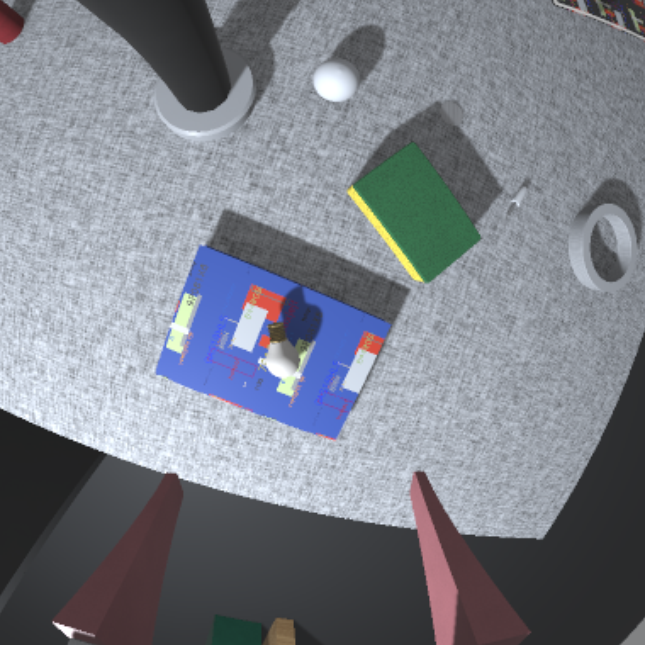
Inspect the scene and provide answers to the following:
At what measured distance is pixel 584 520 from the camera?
1602 millimetres

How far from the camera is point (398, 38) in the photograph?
0.305 meters

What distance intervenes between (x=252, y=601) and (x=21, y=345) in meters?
1.681

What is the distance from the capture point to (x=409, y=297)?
0.354 m

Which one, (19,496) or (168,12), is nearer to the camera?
(168,12)

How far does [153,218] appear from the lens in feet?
1.031

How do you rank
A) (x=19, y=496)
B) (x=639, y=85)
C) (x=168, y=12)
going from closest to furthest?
(x=168, y=12) < (x=639, y=85) < (x=19, y=496)

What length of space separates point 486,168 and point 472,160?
0.017 m

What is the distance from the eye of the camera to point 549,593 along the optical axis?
171.3 cm

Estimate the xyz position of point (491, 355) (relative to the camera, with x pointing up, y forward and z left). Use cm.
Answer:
(-3.3, 37.5, -17.4)

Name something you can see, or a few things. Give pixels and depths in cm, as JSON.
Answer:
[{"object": "ball", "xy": [336, 80], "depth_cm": 27.4}, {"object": "bulb", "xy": [280, 352], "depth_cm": 30.3}, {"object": "plug", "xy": [516, 199], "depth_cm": 33.9}, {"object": "book", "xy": [236, 343], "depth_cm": 32.2}, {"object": "sponge", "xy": [415, 213], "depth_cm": 30.6}, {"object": "coin", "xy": [450, 114], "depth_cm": 32.3}]

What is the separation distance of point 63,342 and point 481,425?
441mm

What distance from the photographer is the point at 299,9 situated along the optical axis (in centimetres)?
28.9

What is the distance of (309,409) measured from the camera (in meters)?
0.341

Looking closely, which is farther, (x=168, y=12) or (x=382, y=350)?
(x=382, y=350)

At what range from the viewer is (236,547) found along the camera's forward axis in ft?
4.488

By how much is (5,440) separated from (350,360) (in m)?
1.211

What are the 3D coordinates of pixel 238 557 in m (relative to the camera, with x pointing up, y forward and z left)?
(-0.966, 1.379, 0.346)
